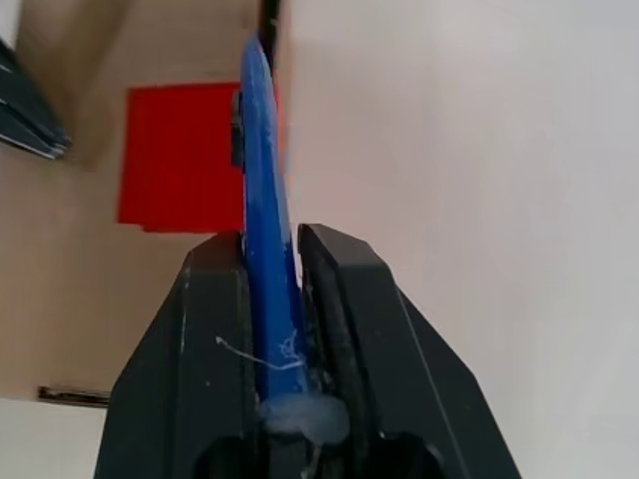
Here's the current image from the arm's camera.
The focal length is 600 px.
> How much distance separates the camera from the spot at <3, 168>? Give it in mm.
172 millimeters
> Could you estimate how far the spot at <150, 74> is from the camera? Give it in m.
0.168 meters
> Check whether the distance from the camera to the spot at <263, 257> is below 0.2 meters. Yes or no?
yes
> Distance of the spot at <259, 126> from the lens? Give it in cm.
9.9 centimeters
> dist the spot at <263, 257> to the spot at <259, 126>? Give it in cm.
3.0 centimeters
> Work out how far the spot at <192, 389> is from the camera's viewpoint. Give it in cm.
6.1 centimeters
